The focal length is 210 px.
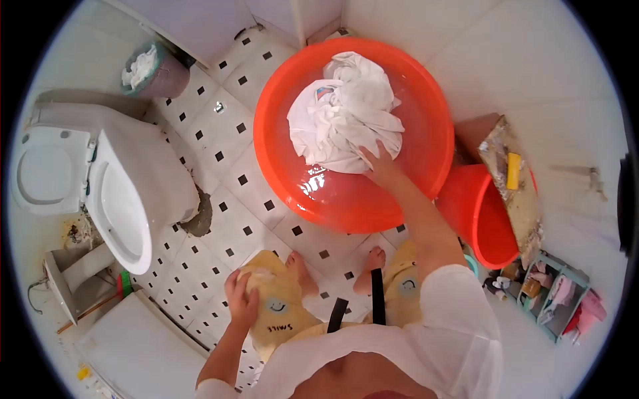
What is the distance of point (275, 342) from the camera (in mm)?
424

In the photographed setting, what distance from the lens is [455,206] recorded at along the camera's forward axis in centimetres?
57.9

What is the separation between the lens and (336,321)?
0.41 metres

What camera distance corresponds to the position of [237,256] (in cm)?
85.1

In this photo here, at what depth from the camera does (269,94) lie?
0.58m

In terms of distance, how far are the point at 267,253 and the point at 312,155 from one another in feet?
1.15

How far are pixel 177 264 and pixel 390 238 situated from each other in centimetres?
110.9

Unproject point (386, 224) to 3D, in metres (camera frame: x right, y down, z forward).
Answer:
(0.248, 0.078, 0.751)

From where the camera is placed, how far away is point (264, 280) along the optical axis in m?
0.47

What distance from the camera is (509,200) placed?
41.1 cm

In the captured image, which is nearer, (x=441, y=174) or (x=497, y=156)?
(x=497, y=156)

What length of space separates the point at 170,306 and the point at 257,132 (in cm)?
125.1

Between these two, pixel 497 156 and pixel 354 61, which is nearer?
pixel 497 156

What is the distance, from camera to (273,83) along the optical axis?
57.0 centimetres

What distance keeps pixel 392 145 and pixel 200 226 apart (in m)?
0.87

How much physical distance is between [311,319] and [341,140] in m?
0.54

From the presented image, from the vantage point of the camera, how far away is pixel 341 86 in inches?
24.08

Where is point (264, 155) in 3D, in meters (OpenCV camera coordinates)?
(-0.181, -0.153, 0.621)

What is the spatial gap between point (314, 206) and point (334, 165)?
0.549ft

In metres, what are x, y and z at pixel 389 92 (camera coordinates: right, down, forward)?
(0.226, -0.377, 0.587)
